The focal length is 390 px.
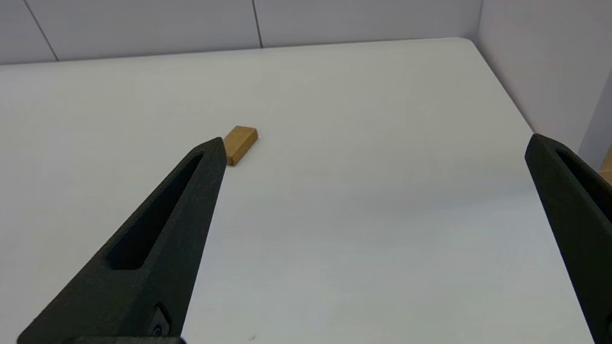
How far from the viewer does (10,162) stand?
1.653 ft

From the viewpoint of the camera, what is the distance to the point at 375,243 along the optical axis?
332mm

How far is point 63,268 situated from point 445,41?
0.624 m

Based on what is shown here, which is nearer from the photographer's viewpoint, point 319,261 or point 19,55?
point 319,261

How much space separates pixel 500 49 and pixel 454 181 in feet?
0.963

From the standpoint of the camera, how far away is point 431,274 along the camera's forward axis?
301 mm

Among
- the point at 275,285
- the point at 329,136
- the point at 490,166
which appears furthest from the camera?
the point at 329,136

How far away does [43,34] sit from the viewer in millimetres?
736

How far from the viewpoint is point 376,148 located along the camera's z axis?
439 millimetres

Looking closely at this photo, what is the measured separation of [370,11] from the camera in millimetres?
665

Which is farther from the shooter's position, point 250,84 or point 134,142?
point 250,84

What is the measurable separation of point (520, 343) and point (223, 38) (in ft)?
2.136

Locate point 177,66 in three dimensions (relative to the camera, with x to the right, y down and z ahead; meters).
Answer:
(-0.219, -0.183, 0.689)

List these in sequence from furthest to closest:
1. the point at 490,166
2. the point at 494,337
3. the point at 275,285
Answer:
the point at 490,166, the point at 275,285, the point at 494,337

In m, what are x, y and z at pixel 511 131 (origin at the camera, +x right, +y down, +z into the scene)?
(0.239, -0.047, 0.432)

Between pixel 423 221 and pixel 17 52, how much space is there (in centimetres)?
81.0

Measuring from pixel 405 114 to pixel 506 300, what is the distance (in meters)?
0.273

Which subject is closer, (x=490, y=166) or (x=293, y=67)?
(x=490, y=166)

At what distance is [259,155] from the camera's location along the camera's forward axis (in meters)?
0.458

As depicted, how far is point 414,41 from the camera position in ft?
2.193

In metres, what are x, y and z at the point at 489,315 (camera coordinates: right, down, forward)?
(0.131, 0.102, 0.267)

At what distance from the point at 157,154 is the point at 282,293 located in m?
0.267

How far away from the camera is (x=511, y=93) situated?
51.5cm
